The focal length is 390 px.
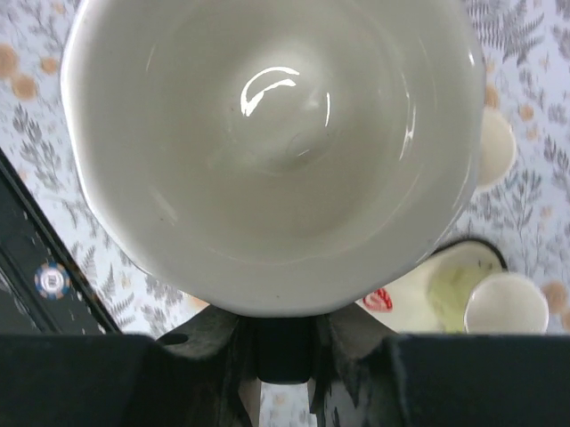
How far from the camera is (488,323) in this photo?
1.171ft

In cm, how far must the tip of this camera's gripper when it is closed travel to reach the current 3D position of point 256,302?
6.5

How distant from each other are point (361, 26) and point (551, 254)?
20.13 inches

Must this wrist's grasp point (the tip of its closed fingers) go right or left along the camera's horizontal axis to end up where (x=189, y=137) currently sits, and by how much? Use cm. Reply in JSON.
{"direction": "left", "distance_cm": 2.3}

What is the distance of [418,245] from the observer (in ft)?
0.279

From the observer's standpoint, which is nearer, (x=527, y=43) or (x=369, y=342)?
(x=369, y=342)

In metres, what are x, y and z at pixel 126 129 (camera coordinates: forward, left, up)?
(0.080, 0.033, 0.017)

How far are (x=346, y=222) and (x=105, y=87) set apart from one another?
0.059 meters

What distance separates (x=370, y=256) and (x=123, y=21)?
0.069m

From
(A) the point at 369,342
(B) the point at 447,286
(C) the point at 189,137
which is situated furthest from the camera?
(B) the point at 447,286

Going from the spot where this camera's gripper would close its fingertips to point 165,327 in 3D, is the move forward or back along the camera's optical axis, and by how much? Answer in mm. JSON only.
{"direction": "forward", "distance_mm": 310}

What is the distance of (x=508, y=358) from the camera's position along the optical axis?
3.2 centimetres

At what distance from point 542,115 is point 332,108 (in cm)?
49.4

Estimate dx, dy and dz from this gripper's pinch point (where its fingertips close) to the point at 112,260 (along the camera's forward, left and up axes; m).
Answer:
(0.307, 0.205, -0.035)

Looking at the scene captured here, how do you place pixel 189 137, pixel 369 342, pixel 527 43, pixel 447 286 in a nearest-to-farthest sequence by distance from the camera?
pixel 369 342, pixel 189 137, pixel 447 286, pixel 527 43

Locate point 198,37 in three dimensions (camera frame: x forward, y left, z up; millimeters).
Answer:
(84, 19, 38)

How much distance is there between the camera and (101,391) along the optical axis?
3.1 cm

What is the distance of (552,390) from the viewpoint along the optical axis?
0.099 feet

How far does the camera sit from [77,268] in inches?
17.98

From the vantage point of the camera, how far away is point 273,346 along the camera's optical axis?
0.105 m

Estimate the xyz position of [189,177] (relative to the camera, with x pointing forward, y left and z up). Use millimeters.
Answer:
(92, 23, 9)

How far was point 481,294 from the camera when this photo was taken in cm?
35.2

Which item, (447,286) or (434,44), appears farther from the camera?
(447,286)

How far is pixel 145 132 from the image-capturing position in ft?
0.275

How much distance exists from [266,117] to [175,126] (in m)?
0.024

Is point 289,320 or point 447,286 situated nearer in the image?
point 289,320
